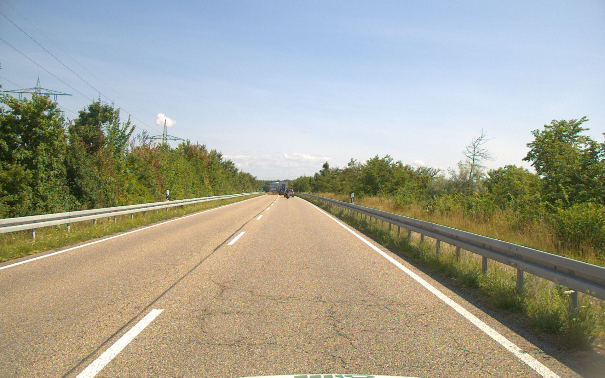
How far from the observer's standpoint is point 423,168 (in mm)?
57571

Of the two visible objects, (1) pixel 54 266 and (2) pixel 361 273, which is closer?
(2) pixel 361 273

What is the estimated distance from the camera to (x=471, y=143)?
40.6m

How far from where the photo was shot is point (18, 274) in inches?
358

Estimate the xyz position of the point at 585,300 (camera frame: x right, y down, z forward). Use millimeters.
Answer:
(3225, 1270, 5900)

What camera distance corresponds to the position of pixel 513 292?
262 inches

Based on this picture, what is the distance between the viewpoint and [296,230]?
18.3 meters

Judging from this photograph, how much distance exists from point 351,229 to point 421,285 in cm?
1105

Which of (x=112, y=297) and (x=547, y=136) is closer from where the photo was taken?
(x=112, y=297)

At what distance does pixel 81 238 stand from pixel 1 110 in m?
9.65

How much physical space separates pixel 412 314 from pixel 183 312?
2.83 meters

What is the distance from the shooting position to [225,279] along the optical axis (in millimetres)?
8525

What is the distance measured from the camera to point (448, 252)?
1056 centimetres

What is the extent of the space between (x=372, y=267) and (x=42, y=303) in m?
5.69

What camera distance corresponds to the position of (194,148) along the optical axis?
191ft

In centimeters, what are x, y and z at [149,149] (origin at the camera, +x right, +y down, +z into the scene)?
(-1166, -259, 3750)

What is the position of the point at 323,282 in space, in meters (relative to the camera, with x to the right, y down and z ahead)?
(0.26, 1.49, 8.30)

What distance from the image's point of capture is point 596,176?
20.2 m

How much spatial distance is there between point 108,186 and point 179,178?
17238 mm

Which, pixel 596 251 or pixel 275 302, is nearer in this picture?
pixel 275 302

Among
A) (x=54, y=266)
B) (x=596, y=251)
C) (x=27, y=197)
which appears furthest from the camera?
(x=27, y=197)

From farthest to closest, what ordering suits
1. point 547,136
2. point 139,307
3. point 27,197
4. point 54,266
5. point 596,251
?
1. point 547,136
2. point 27,197
3. point 596,251
4. point 54,266
5. point 139,307

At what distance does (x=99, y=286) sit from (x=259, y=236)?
844 centimetres
